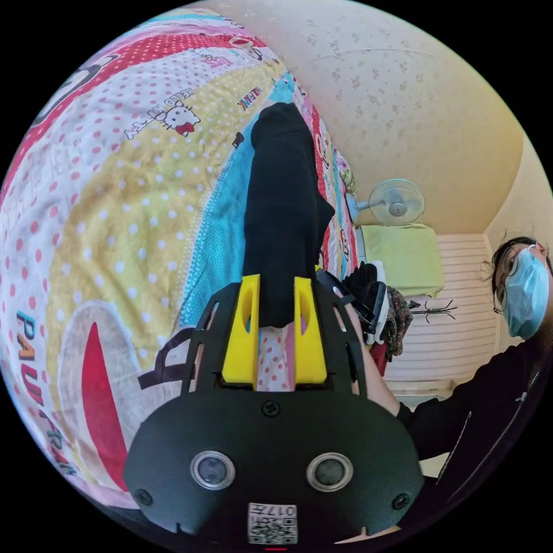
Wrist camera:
Query: What's the distance to the spot at column 345, row 166 from the camera position in inches?
Result: 42.6 inches
Query: Please report the distance between the lens and the spot at column 375, row 235. (in inches)
Result: 78.9 inches
Query: Measure the straight-line distance from the spot at column 242, row 382 to the spot at column 345, row 166. (in inches)
Result: 60.8 inches
